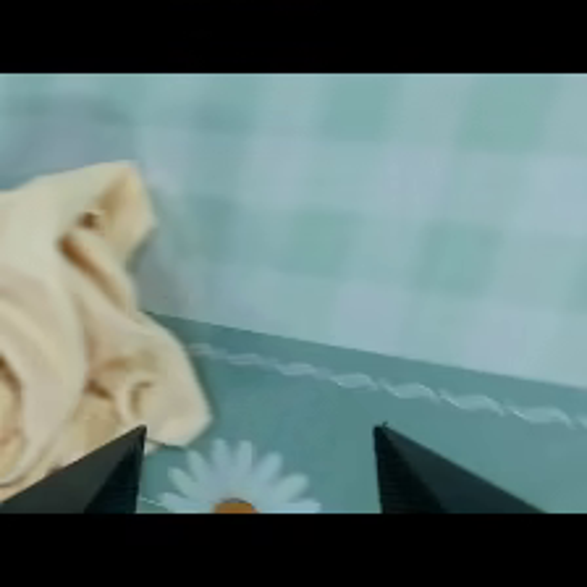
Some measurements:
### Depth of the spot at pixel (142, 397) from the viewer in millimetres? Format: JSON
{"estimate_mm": 386}

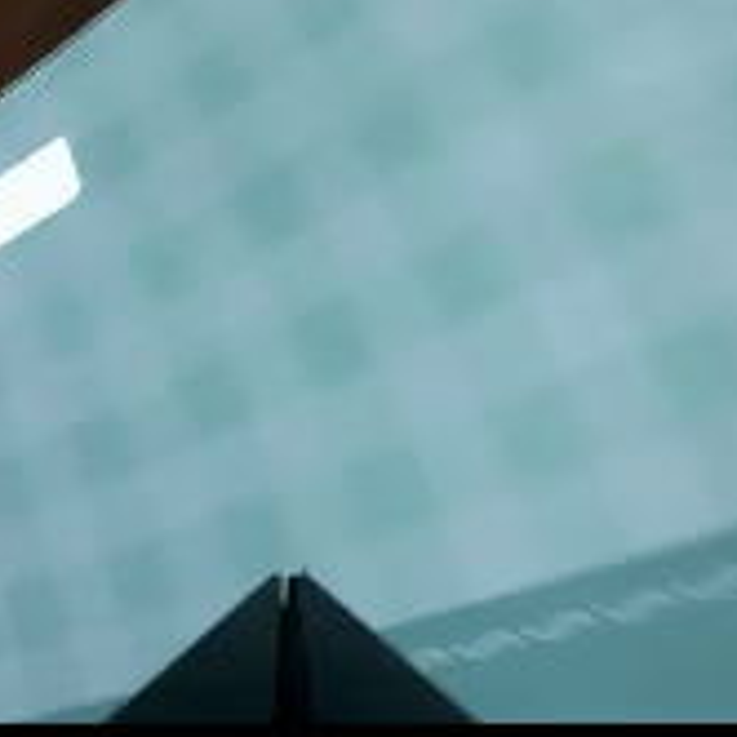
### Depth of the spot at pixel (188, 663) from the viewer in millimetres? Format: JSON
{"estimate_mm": 147}

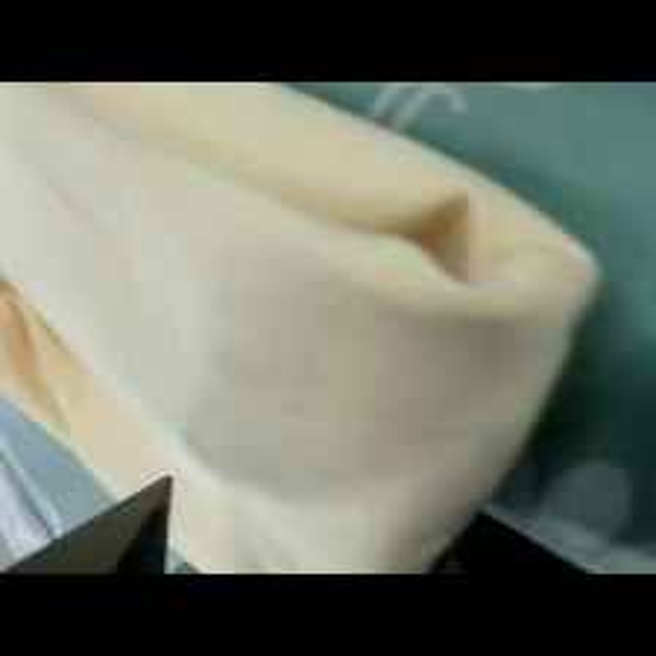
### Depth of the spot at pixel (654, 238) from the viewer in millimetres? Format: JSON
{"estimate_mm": 96}

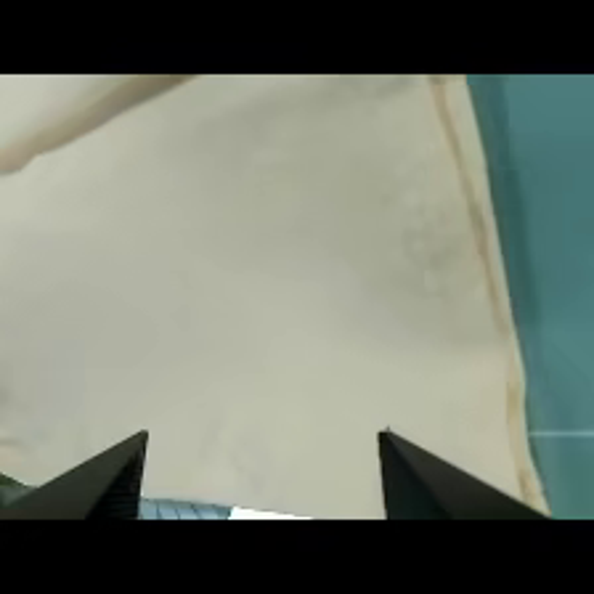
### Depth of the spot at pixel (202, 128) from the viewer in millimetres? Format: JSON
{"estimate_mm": 239}

